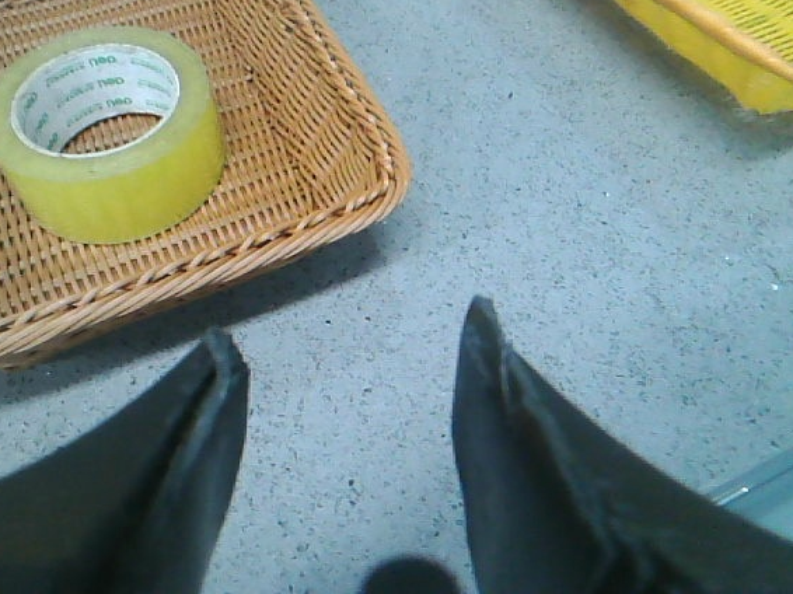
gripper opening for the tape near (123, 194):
10 cm
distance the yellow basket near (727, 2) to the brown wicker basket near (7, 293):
48 cm
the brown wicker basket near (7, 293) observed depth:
34 cm
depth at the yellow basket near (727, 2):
47 cm
